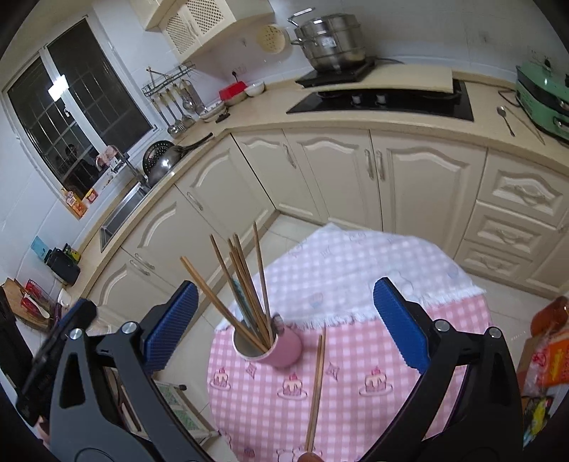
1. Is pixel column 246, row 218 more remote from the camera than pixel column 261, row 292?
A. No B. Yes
B.
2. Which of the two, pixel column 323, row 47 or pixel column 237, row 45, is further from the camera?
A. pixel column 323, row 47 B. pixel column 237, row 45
B.
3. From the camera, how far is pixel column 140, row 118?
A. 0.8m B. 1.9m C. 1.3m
C.
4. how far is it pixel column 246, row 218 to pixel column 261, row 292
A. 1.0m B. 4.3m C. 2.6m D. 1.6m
A.
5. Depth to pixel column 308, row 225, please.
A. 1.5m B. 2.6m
A.
